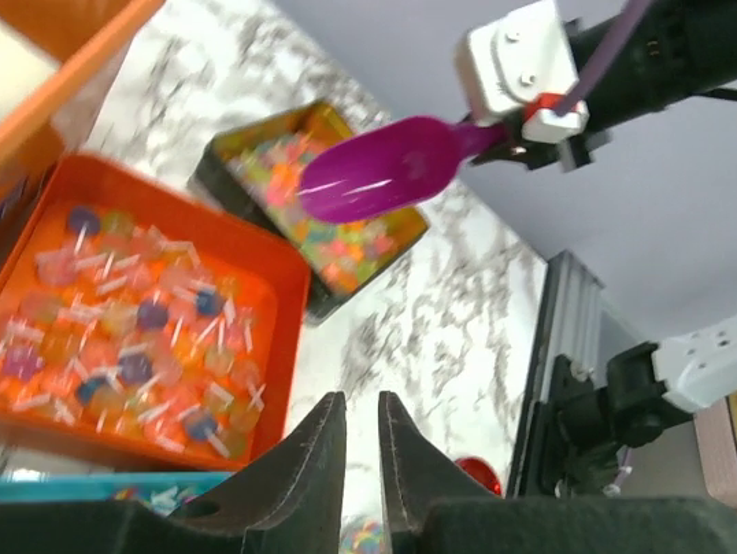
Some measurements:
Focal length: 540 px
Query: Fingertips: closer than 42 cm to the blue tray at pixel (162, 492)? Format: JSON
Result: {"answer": true}
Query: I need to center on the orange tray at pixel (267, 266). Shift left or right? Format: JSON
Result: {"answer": "left"}
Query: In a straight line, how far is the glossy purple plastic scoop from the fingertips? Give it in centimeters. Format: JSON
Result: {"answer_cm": 27.7}
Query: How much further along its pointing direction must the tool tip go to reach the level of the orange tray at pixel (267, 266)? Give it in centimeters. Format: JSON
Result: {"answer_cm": 24.6}
